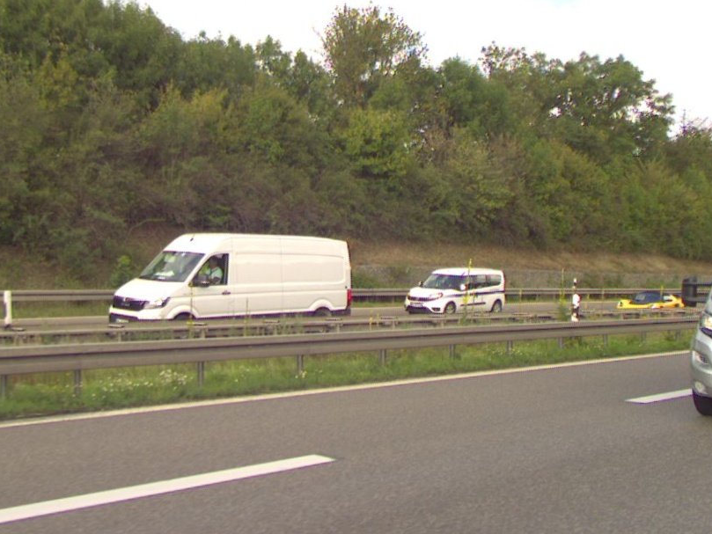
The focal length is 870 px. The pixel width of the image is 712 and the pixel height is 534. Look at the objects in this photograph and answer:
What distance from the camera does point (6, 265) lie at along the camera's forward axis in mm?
26971

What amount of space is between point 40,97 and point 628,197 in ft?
155

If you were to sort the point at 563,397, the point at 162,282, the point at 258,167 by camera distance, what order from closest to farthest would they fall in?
the point at 563,397, the point at 162,282, the point at 258,167

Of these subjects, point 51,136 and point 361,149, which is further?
point 361,149

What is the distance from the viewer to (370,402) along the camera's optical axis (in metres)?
10.9

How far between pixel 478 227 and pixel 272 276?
1282 inches

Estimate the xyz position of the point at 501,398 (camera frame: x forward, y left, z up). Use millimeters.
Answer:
(11423, -1785, -1602)

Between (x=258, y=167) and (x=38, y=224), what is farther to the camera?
(x=258, y=167)

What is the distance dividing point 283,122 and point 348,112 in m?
13.6

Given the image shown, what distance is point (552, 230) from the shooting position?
5653cm

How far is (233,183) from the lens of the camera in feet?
119

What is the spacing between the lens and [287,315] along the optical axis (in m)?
18.7

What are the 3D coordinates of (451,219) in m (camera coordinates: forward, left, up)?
(50.58, -5.18, 2.59)

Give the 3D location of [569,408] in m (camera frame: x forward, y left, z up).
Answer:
(10.76, -2.46, -1.61)

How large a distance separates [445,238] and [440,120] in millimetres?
8144

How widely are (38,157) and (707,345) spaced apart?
2399cm

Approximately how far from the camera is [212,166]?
1410 inches

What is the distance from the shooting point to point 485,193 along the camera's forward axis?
50.2m

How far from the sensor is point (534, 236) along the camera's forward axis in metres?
57.8

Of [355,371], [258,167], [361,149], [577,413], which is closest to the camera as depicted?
[577,413]

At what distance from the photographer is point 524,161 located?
58.8 m

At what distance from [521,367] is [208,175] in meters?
22.0

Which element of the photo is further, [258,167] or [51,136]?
[258,167]
